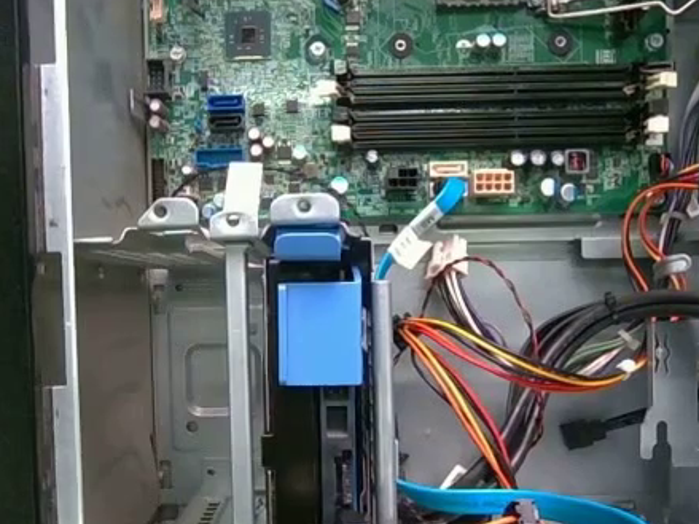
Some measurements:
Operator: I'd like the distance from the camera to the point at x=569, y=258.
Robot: 12 inches.
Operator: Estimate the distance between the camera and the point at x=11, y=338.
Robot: 5 inches.
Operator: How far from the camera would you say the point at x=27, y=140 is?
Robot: 6 inches.
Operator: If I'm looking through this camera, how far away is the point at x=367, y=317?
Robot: 7 inches.
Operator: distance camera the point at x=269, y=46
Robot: 12 inches.
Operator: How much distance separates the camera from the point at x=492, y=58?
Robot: 12 inches.
